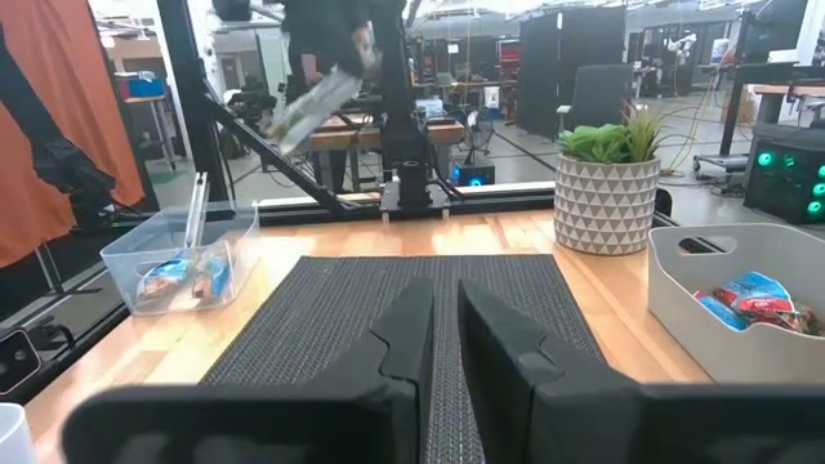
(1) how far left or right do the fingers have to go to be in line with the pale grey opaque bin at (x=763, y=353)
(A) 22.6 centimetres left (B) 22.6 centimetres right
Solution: (B) 22.6 centimetres right
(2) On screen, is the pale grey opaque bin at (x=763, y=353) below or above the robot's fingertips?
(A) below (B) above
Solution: (A) below
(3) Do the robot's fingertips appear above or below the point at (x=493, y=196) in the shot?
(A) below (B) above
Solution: (A) below
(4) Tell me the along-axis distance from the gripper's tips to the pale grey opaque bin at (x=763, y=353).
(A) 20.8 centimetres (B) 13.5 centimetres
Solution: (B) 13.5 centimetres
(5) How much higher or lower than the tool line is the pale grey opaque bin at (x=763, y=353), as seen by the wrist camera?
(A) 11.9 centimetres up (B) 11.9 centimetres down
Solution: (B) 11.9 centimetres down
